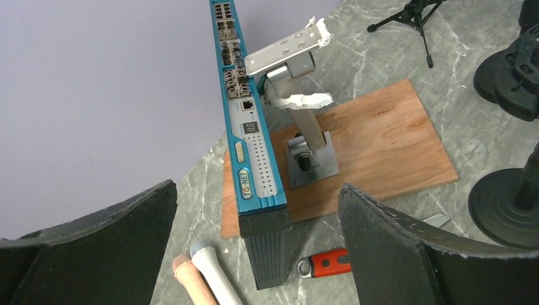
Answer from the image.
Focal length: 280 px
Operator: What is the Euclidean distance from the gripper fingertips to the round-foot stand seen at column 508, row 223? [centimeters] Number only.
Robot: 37.4
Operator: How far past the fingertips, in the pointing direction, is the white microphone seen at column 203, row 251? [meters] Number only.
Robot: 0.109
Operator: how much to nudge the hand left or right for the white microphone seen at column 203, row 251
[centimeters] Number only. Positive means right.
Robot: -12.3
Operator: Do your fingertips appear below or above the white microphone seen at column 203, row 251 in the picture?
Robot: above
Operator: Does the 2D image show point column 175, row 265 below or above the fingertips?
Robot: below
